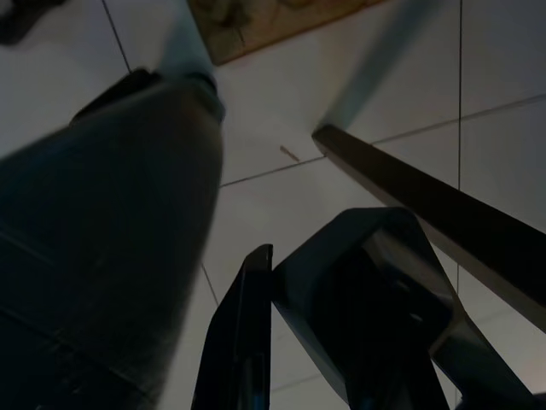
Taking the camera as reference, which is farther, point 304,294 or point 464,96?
point 464,96

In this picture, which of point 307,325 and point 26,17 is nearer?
point 307,325

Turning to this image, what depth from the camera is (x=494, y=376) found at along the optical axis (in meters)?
0.108

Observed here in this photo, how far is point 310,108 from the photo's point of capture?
0.599 metres

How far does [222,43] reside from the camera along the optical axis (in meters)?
0.530

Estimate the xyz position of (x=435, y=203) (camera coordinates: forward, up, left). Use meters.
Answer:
(0.315, -0.005, -0.150)

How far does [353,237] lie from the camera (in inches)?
3.80

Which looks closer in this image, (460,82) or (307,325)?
(307,325)

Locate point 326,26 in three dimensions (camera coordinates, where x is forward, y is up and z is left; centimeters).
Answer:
(55.9, 27.7, -8.7)

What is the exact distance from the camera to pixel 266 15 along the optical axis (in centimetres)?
52.3

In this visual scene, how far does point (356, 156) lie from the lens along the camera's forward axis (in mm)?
476

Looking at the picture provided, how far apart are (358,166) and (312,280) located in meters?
0.381

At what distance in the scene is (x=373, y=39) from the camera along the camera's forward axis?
578 mm

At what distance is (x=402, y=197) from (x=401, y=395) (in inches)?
12.04

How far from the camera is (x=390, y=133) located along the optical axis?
635mm

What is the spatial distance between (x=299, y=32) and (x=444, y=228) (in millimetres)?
396

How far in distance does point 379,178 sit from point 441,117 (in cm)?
33.6
